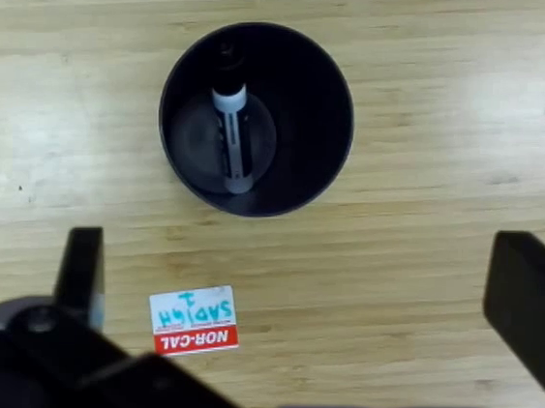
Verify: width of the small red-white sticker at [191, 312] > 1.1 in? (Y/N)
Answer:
Y
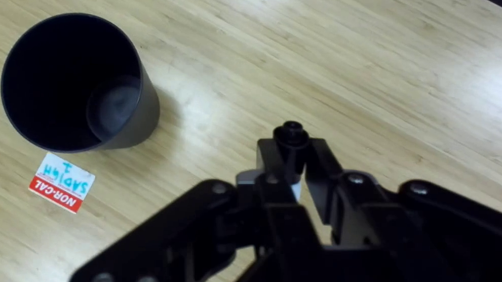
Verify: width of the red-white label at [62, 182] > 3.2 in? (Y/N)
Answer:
N
